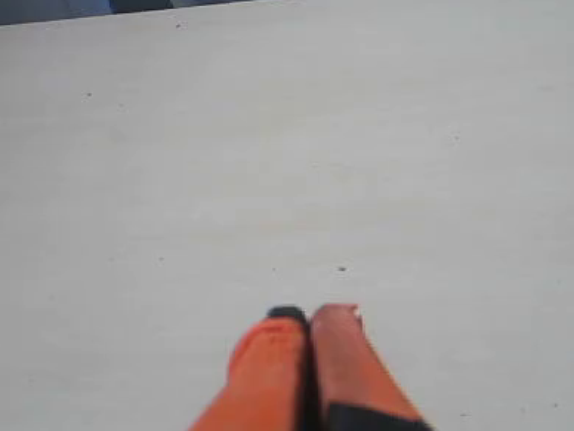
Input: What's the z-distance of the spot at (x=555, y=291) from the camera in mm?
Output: Estimated at 343 millimeters.
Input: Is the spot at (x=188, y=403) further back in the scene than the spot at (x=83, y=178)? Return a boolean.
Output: false
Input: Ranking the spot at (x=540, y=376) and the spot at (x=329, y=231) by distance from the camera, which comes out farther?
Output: The spot at (x=329, y=231) is further.
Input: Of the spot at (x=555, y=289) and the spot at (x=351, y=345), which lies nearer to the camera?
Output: The spot at (x=351, y=345).
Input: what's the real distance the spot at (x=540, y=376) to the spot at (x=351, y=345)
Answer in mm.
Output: I get 234 millimeters.
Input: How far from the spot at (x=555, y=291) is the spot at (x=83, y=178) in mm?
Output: Straight line: 298 millimeters.
